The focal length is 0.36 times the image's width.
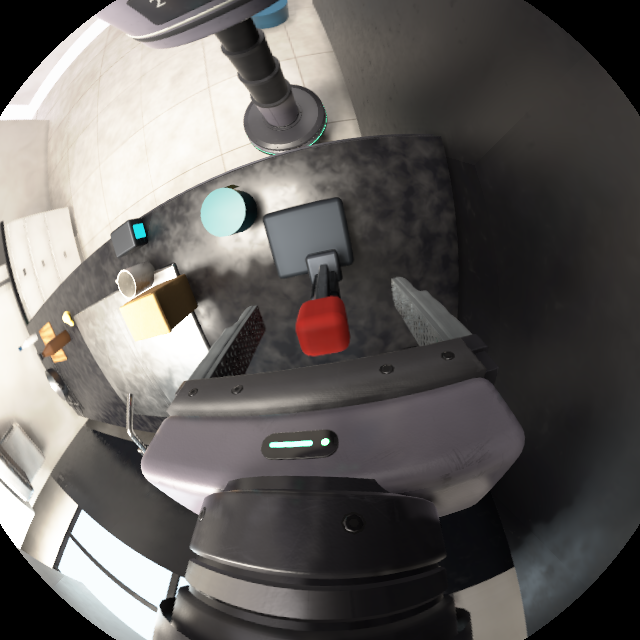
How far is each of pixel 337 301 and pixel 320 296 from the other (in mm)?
68

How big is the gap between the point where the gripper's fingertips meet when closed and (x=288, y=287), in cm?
36.6

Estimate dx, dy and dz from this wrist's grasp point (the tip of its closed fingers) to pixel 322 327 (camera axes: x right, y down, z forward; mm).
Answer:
(-3, 18, -23)

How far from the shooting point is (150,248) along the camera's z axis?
19.28 inches

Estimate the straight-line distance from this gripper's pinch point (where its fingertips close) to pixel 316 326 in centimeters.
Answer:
3.0

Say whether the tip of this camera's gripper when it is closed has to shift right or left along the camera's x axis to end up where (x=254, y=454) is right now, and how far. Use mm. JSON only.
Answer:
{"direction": "left", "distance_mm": 21}

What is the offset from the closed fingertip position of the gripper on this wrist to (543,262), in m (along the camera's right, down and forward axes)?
(0.318, -0.071, 0.025)

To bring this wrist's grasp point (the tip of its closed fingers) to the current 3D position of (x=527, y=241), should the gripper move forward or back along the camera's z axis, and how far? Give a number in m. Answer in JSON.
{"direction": "forward", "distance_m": 0.048}

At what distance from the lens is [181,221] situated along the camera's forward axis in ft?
1.514

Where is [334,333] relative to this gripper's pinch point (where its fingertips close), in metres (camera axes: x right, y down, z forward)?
(0.006, 0.022, -0.022)

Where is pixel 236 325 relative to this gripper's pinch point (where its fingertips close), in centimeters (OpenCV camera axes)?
(-6.3, 1.6, -3.2)

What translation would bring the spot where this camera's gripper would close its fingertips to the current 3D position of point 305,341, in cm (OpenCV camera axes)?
(-1.5, 2.8, -1.8)

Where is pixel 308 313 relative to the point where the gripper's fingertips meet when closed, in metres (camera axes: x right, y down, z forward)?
(-0.013, 0.008, -0.013)

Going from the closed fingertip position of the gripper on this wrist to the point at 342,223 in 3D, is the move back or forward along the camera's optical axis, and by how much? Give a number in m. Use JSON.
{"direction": "forward", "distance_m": 0.217}

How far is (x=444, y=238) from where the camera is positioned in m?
0.465

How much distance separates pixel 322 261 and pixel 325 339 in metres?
0.255

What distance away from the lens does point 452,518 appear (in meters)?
0.434

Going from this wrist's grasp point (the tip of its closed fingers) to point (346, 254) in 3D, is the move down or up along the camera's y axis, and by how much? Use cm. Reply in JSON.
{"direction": "up", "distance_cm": 11.4}

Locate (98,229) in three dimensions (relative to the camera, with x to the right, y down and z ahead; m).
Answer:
(-1.986, -0.811, 1.242)
